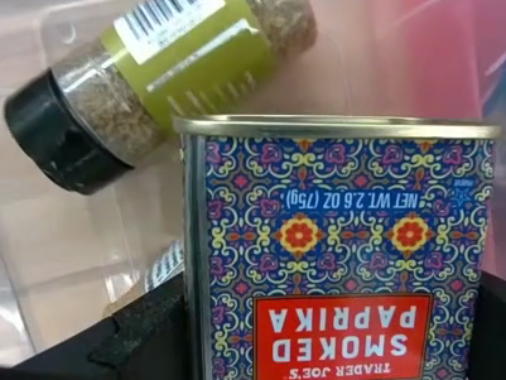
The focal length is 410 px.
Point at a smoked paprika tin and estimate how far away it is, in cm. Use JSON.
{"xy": [340, 280], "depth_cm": 7.6}
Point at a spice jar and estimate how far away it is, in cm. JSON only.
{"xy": [150, 71], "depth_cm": 13.0}
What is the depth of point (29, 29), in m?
0.17
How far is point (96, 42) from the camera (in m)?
0.13
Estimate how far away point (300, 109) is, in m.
0.18
